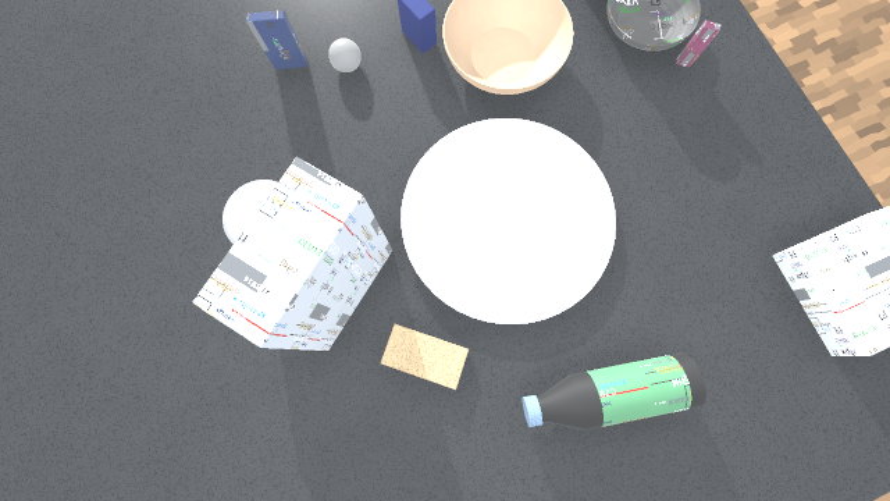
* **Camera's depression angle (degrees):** 77 deg
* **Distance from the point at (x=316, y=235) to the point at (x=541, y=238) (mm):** 287 millimetres
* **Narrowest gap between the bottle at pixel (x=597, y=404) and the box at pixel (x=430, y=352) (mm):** 68 millimetres
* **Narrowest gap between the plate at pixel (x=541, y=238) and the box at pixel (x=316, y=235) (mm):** 15 millimetres
